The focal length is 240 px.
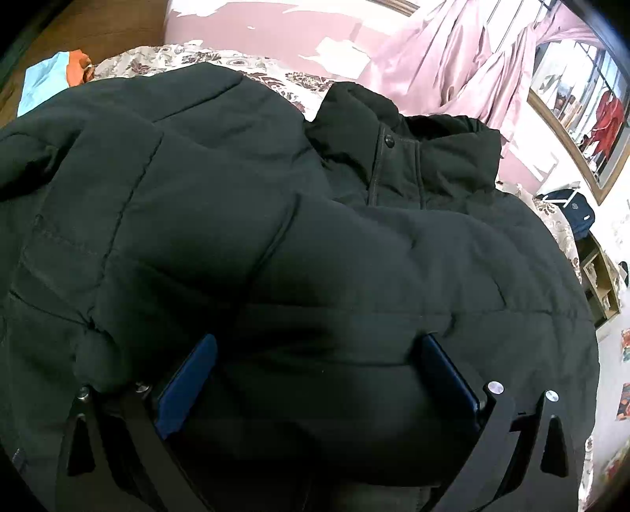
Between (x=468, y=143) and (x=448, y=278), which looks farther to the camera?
(x=468, y=143)

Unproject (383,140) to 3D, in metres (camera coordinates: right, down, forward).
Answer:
(0.073, -0.137, 0.232)

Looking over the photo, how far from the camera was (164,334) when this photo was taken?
0.090 m

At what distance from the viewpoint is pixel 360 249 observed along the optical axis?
4.78 inches

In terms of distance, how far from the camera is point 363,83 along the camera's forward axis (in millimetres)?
756

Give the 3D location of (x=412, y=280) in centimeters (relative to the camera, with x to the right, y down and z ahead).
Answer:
(5.2, 0.7, 12.4)

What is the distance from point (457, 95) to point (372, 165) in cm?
83.6

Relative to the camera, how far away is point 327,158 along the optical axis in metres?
0.235

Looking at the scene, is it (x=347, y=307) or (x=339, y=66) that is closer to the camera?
(x=347, y=307)

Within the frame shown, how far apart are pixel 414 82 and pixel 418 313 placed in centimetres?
96.4

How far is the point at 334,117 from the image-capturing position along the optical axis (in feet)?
0.758

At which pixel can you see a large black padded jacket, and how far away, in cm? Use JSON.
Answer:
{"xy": [315, 244], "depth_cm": 11.7}

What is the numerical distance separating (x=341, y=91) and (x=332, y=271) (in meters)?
0.232

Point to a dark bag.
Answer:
[574,204]

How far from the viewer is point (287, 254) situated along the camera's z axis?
0.373ft

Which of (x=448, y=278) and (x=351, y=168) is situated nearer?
(x=448, y=278)

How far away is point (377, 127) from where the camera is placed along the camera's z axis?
231 millimetres

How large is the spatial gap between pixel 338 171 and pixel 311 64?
0.901 m

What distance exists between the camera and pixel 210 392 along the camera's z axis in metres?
0.088
